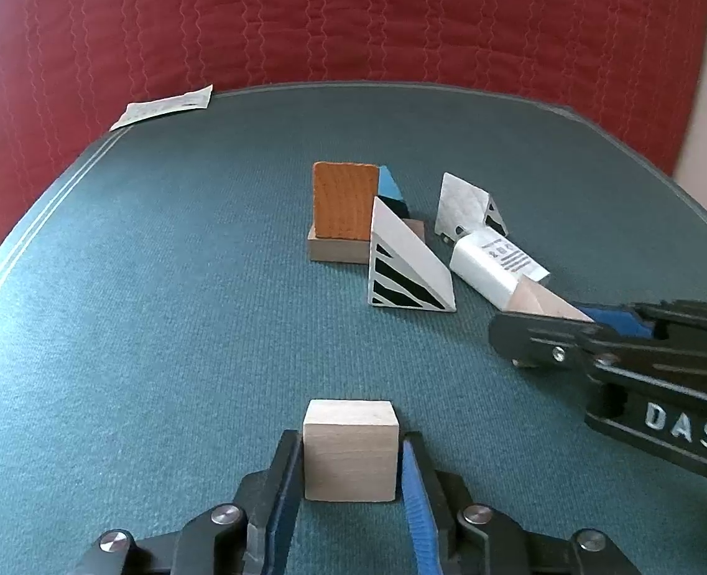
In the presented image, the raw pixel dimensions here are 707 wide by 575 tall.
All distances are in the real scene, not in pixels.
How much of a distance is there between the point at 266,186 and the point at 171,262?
0.094 m

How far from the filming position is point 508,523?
63 mm

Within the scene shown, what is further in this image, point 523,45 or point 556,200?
point 523,45

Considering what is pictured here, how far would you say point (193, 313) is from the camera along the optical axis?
16.8cm

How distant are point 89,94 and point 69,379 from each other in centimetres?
59.1

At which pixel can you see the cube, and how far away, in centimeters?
[351,450], 10.4 centimeters

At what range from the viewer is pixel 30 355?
14.6 centimetres

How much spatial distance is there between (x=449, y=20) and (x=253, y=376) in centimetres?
59.8

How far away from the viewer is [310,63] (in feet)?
1.679

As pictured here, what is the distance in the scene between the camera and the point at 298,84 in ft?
1.673

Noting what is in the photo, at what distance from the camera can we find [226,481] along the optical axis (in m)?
0.109

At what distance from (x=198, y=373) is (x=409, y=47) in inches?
22.42

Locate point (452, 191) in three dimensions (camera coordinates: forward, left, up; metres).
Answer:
(0.188, -0.050, 0.050)

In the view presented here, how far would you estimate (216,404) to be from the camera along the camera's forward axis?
0.433ft

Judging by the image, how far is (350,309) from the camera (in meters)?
0.170

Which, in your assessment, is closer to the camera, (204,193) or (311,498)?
(311,498)

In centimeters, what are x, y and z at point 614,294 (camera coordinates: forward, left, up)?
(18.5, -15.0, 0.1)
